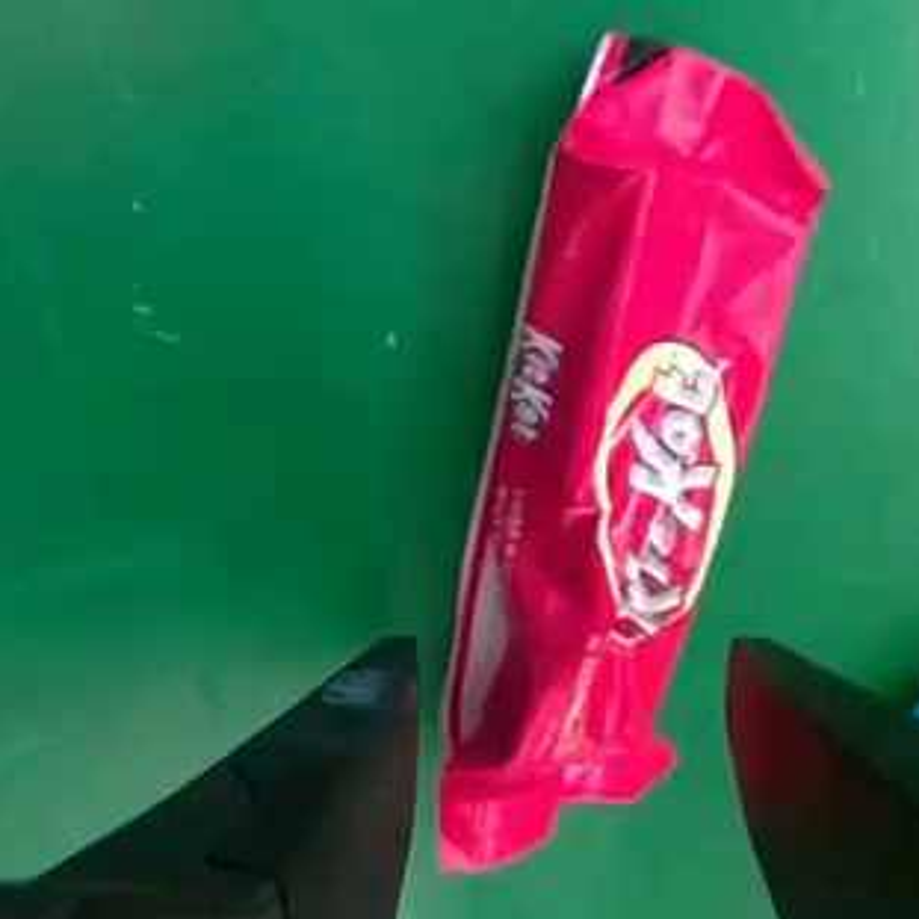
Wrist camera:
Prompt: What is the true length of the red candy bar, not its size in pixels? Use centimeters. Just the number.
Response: 9.2

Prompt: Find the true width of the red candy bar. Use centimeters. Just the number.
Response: 2.8

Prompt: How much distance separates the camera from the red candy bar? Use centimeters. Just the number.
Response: 10.1

